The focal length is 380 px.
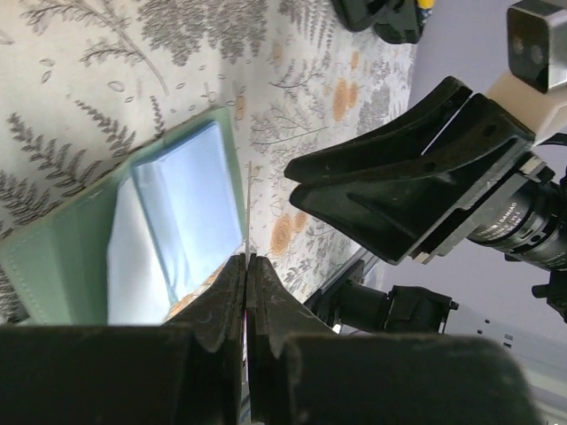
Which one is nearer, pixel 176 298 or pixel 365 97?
pixel 176 298

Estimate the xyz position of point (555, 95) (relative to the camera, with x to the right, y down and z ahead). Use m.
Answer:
(0.140, -0.061, 0.208)

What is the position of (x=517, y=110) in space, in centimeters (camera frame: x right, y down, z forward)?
(13.0, -5.7, 22.1)

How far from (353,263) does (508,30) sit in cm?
44.0

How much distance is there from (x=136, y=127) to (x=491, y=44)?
70.9cm

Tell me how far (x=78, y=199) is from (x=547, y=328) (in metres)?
0.854

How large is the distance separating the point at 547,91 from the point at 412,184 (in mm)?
81

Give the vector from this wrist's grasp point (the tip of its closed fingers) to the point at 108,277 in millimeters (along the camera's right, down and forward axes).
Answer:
(-71, 11, 30)

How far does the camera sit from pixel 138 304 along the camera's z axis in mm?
200

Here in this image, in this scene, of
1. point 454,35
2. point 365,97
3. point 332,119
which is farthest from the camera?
point 454,35

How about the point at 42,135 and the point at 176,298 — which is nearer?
the point at 42,135

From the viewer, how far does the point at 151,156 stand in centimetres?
19.5

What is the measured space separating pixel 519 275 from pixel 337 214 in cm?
66.3

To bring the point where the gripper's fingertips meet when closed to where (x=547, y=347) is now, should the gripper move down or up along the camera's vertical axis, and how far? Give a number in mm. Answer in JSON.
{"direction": "down", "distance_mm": 134}

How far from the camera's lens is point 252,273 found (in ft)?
0.386

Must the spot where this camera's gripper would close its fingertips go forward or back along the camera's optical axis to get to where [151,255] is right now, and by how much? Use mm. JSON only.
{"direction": "forward", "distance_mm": 54}

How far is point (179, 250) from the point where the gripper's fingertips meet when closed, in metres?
0.088

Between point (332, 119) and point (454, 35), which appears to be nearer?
point (332, 119)

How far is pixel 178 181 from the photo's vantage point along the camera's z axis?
21.0 centimetres

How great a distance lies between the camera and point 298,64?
1.078 feet

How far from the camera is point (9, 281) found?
14.5 centimetres

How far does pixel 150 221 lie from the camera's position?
197 millimetres

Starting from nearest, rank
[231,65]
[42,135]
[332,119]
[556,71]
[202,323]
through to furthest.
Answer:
[202,323] → [42,135] → [556,71] → [231,65] → [332,119]

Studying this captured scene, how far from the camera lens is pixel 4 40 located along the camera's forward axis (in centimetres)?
12.9

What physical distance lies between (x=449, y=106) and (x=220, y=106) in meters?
0.143

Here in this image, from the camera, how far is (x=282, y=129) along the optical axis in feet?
1.073

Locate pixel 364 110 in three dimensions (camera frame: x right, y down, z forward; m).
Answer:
(0.107, -0.137, 0.520)
